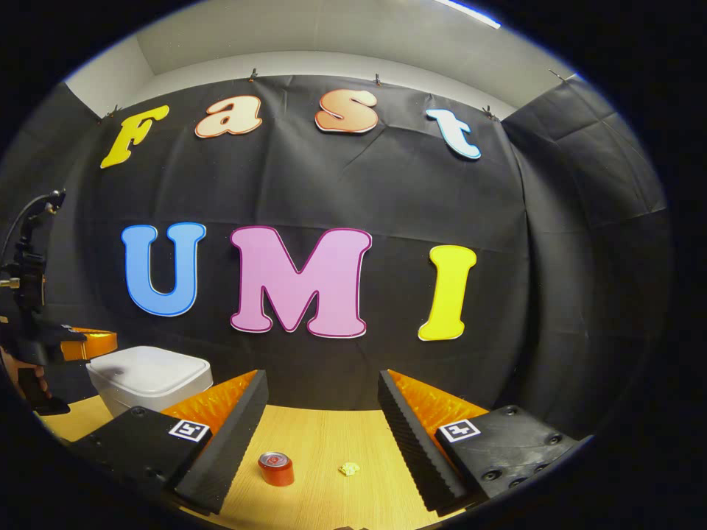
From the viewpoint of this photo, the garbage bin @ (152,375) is 0.234 m away.
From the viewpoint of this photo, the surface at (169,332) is 0.500 m away.
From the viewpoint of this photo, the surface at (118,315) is 0.439 m away.
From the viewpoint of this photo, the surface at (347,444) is 0.435 m away.
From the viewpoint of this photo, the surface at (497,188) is 0.666 m away.
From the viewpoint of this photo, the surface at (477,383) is 0.649 m away.
